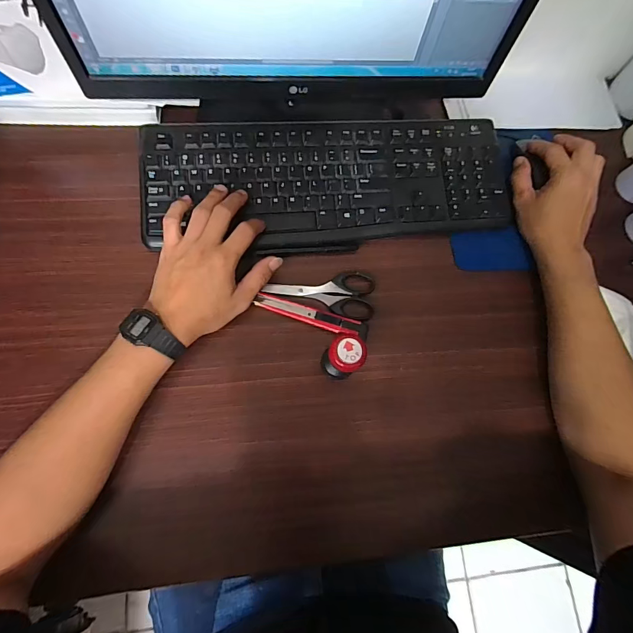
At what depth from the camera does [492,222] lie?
46.0 cm

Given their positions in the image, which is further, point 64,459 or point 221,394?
point 221,394

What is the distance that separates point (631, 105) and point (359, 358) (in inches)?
22.56

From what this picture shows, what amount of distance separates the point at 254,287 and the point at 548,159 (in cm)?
38.0

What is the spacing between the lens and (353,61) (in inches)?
14.86

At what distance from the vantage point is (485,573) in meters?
1.119

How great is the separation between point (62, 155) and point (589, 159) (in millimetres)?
654

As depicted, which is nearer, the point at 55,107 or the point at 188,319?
the point at 188,319

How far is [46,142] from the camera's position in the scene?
1.596ft

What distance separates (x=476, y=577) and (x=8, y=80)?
1.457 m

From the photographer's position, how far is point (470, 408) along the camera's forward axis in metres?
0.414

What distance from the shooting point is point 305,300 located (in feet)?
1.386

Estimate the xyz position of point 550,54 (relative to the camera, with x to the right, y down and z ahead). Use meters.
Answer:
(0.330, -0.370, 0.523)

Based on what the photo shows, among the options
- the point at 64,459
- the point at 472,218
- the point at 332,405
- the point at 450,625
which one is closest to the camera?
the point at 64,459

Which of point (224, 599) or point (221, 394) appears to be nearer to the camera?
point (221, 394)

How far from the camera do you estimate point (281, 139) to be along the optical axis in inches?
17.56

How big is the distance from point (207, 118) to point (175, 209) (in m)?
0.171

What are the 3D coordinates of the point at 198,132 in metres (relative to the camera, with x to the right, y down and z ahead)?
(-0.139, -0.216, 0.437)

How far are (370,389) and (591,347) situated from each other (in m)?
0.238

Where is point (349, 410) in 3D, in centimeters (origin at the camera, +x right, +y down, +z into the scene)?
(3.6, 10.3, 40.6)

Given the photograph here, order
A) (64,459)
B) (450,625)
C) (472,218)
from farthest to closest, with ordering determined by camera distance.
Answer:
(450,625), (472,218), (64,459)

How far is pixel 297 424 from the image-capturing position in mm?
401

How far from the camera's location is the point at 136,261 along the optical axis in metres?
0.425
